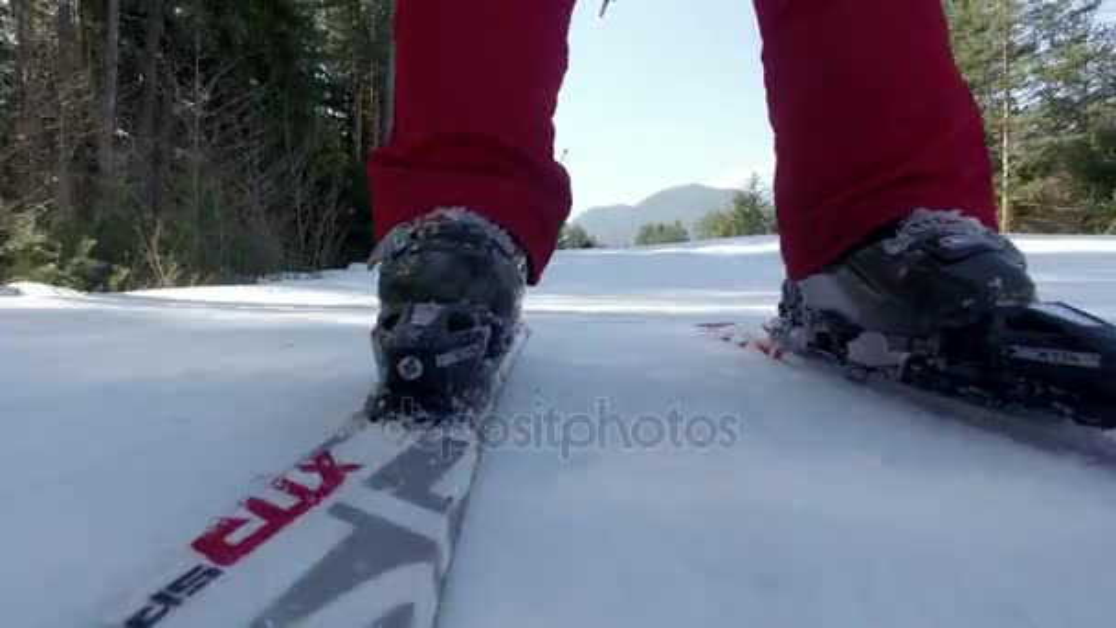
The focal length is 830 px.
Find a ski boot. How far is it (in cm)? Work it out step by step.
Pixel: (445, 309)
Opposite edges: (424, 410), (465, 210)
Span in the image = sqrt((465 - 424)**2 + (410 - 210)**2) = 204 px
Real span ~ 17.0 cm
Depth = focal length * real span / span in the image = 830 * 17.0 / 204 = 69.2 cm
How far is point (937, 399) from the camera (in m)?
0.735
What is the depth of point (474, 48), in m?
0.804
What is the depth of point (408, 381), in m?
0.636
